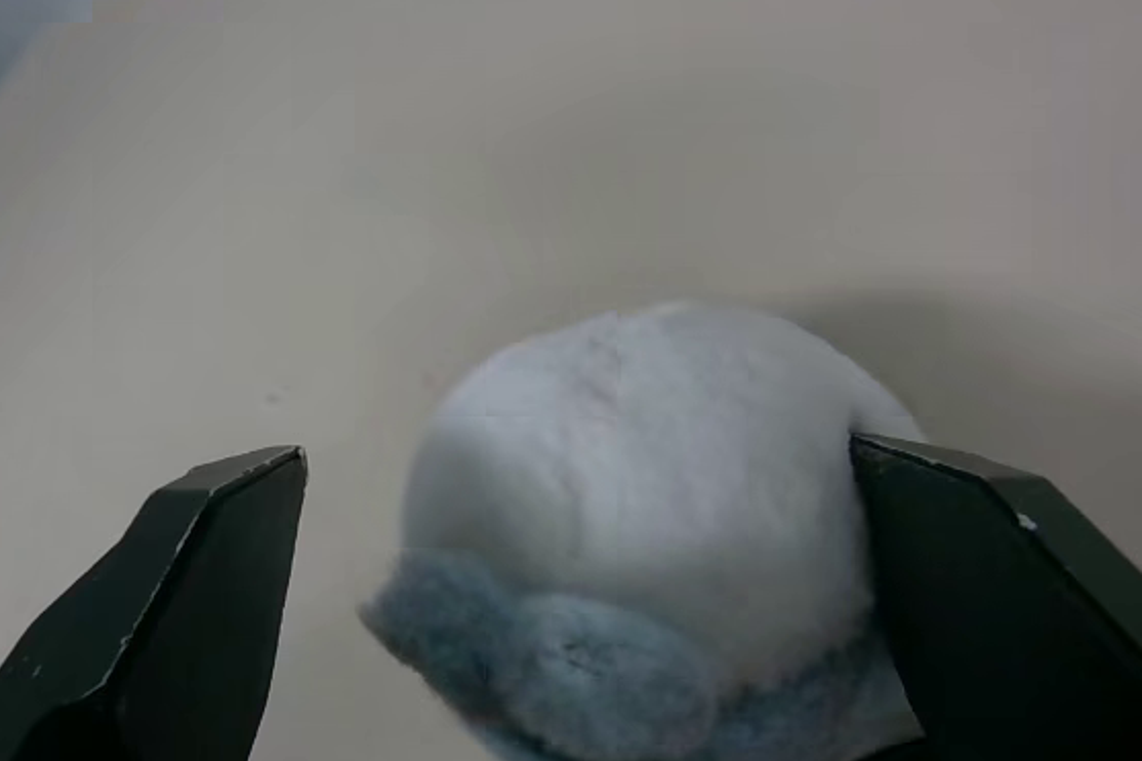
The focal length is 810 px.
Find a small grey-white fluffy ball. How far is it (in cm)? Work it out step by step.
Location: (648, 509)
Endpoints: (397, 559), (868, 566)
Span in the image = √((868 − 397)² + (566 − 559)²) = 471 px
Physical span ≈ 5.3 cm
Depth = focal length × physical span ÷ span in the image = 810 × 5.3 ÷ 471 = 9.1 cm
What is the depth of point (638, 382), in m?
0.092
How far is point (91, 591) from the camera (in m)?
0.065
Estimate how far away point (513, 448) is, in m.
0.092
